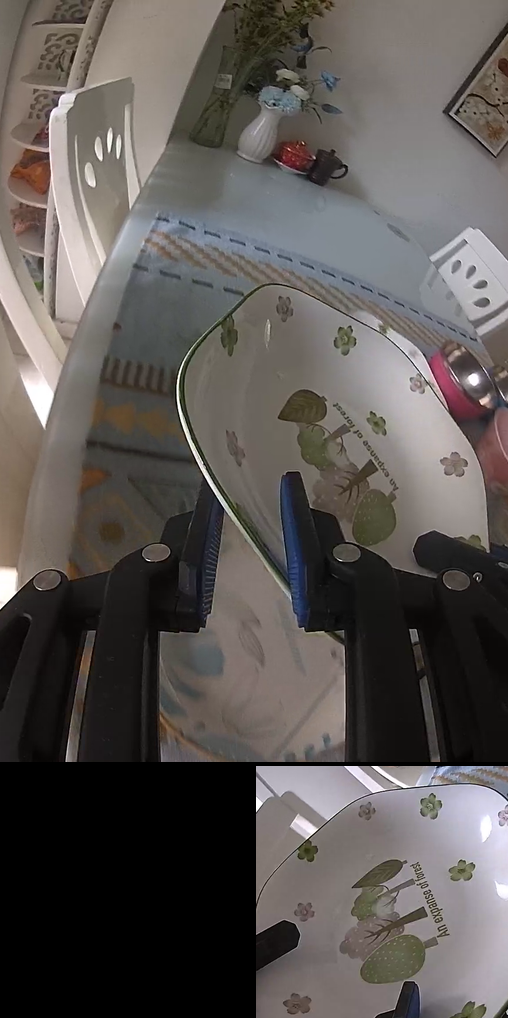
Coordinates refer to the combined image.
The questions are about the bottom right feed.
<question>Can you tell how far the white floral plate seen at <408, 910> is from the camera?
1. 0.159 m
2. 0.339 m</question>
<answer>1</answer>
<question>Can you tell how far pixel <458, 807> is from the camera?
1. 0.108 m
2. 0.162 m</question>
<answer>2</answer>
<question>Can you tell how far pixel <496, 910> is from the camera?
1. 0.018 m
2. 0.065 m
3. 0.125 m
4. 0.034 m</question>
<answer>3</answer>
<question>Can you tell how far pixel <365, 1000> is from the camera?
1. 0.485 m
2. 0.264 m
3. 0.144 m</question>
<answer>3</answer>
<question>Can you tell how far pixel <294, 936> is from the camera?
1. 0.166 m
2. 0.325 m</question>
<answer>1</answer>
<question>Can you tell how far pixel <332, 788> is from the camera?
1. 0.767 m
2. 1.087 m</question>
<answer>2</answer>
